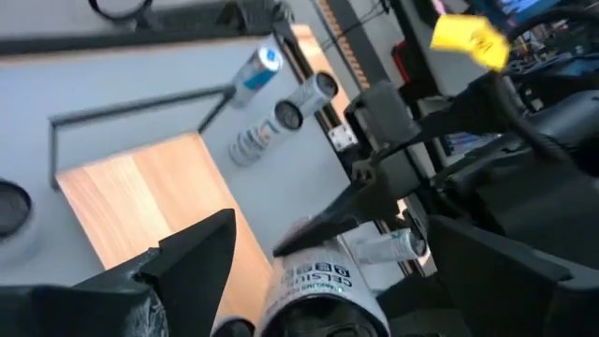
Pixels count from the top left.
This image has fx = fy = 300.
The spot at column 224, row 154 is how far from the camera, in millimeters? Somewhere near 548 millimeters.
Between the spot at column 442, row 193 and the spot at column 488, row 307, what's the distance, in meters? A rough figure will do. I get 0.08 meters.
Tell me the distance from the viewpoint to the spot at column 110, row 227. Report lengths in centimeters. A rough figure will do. Depth: 36 centimeters.
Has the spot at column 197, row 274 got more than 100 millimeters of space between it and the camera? Nope
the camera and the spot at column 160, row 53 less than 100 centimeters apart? Yep
